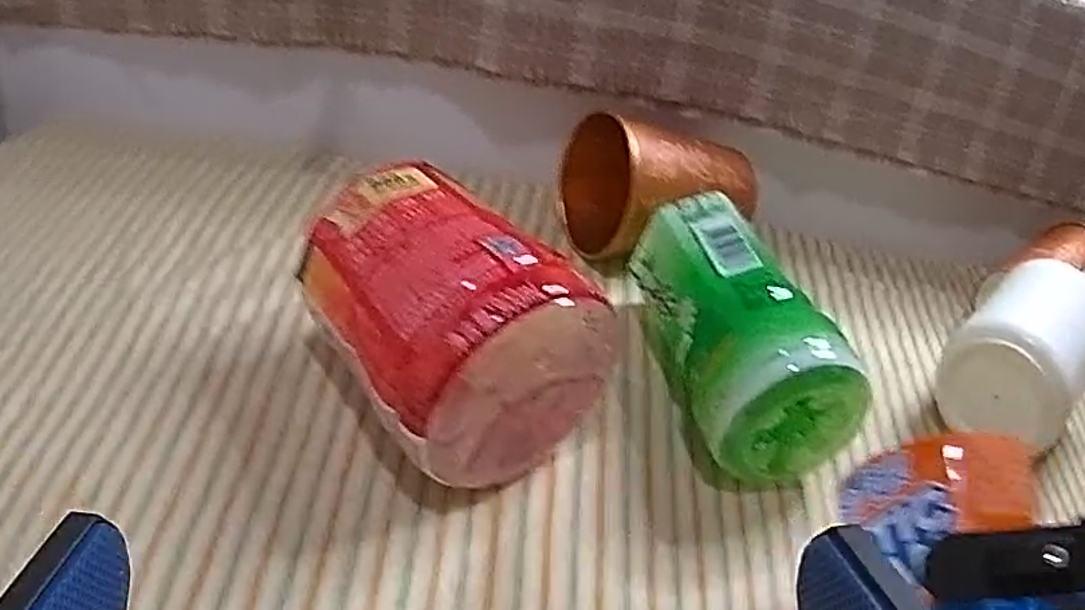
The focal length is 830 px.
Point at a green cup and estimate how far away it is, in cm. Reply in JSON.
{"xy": [740, 339], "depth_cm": 29.2}
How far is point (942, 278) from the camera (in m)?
0.454
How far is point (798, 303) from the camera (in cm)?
30.0
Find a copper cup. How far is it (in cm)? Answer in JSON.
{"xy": [647, 185], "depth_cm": 37.3}
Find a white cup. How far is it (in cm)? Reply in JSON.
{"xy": [1029, 346], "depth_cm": 29.5}
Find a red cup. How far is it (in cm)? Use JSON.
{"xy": [459, 339], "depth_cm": 24.7}
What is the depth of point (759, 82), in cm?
41.4
